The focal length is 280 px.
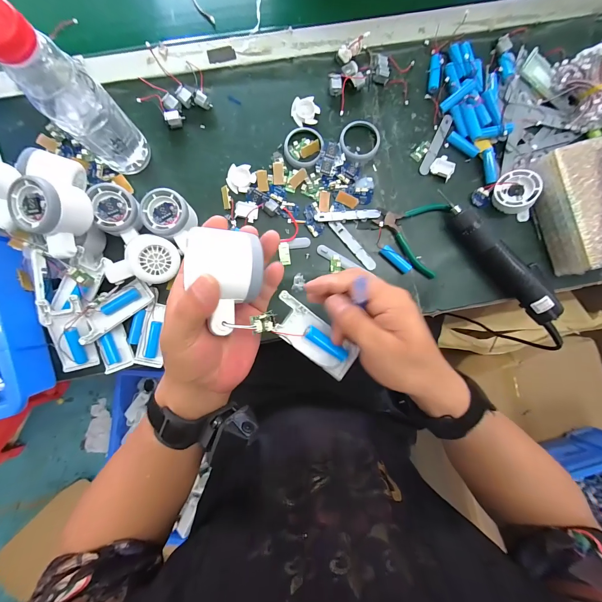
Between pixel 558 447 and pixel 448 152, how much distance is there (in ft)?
2.52

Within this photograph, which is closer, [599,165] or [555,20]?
[599,165]

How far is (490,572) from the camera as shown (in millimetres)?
211

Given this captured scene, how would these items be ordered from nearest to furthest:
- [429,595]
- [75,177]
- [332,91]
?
[429,595]
[75,177]
[332,91]

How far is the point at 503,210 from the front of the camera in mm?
413

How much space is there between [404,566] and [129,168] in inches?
20.96

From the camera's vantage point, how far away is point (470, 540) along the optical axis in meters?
0.24

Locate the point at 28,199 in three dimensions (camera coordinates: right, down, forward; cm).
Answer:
(-29.0, -10.8, 30.3)

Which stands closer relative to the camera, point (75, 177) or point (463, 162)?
point (75, 177)

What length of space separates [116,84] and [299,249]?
0.35 meters

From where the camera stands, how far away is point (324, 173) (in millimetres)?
414

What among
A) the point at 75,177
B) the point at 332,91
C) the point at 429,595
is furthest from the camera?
the point at 332,91

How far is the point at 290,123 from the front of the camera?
419 mm

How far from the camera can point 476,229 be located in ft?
1.28

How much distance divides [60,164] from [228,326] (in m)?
0.34

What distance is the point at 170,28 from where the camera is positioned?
1.377ft

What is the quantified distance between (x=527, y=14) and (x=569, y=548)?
66.7cm

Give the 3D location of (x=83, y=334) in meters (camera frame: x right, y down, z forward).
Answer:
(-0.280, 0.043, 0.365)

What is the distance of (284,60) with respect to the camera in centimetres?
41.7

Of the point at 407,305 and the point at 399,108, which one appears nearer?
the point at 407,305

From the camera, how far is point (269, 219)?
1.370 ft

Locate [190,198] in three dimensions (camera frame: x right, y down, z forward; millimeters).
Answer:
(-160, -150, 414)

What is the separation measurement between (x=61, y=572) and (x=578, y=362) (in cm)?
107.3
